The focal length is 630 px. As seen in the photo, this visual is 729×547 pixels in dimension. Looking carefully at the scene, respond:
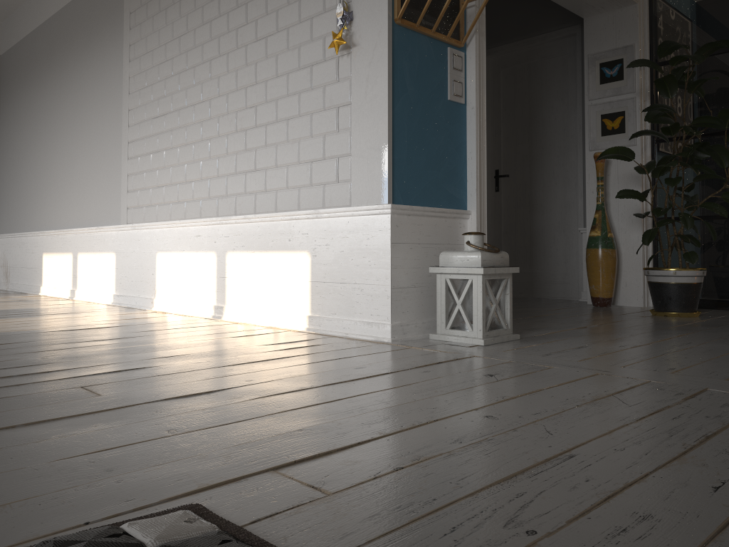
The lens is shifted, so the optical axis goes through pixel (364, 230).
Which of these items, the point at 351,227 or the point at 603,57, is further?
the point at 603,57

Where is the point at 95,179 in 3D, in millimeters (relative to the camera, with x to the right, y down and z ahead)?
(-2169, -408, 5084)

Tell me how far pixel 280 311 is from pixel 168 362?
110 centimetres

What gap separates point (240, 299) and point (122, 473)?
8.19ft

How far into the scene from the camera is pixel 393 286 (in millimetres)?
2742

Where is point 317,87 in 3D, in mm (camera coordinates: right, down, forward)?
(-229, -699, 3092)

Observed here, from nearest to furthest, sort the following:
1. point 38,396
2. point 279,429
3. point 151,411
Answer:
point 279,429 → point 151,411 → point 38,396

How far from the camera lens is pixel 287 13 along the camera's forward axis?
327 cm

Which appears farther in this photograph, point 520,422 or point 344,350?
point 344,350

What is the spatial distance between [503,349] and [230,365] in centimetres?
108

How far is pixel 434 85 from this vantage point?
9.79ft

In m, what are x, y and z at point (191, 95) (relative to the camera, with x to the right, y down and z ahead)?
(-1.08, -0.85, 3.96)

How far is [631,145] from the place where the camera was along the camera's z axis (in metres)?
4.63

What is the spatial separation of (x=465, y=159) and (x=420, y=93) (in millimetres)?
434

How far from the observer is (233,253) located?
3619mm

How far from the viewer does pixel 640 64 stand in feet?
13.3

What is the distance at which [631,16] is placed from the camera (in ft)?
15.3

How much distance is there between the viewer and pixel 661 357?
233 cm

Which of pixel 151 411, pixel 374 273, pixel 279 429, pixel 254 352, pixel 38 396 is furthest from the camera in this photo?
pixel 374 273

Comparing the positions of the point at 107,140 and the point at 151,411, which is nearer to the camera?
the point at 151,411

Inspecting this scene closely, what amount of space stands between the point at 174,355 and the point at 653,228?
9.76 feet

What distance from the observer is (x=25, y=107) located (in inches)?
254

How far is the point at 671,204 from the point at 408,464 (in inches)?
127
